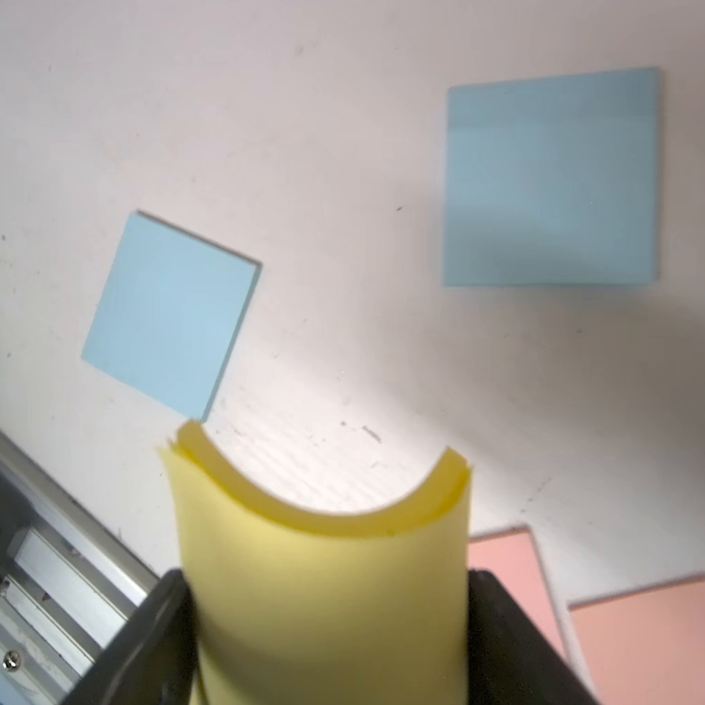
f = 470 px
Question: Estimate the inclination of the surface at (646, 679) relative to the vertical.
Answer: Roughly 87 degrees

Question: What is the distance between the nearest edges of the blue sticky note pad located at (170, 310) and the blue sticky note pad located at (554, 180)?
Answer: Roughly 0.087 metres

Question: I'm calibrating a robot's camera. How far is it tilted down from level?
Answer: Roughly 80 degrees

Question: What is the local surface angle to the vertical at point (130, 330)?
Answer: Roughly 90 degrees

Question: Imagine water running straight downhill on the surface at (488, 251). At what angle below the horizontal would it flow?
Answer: Roughly 1 degree

